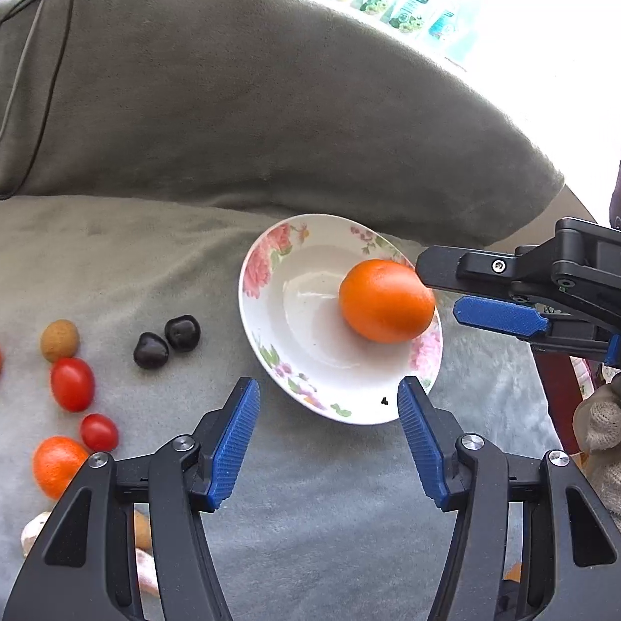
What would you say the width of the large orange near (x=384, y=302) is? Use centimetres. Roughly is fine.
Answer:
8 cm
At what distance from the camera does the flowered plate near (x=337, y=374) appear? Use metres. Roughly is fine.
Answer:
0.23 m
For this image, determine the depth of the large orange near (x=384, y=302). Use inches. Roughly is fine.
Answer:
9 in
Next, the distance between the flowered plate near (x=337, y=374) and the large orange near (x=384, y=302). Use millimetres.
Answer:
64 mm
